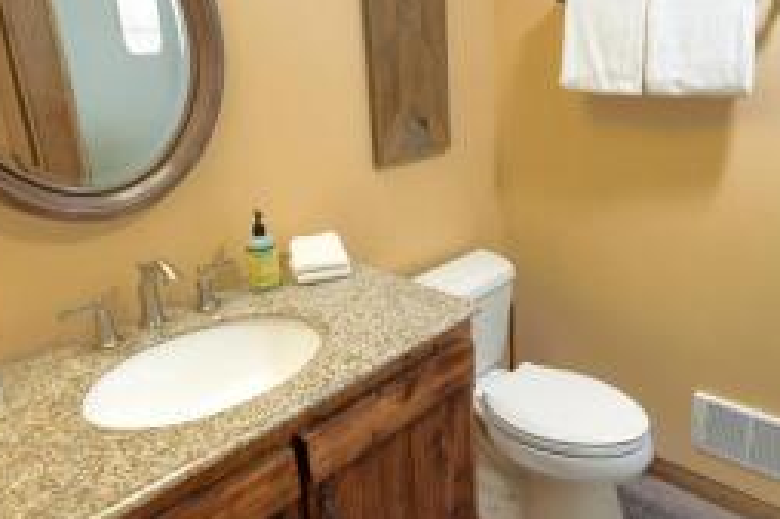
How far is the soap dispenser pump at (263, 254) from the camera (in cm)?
149.6
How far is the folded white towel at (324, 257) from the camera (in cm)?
154.7
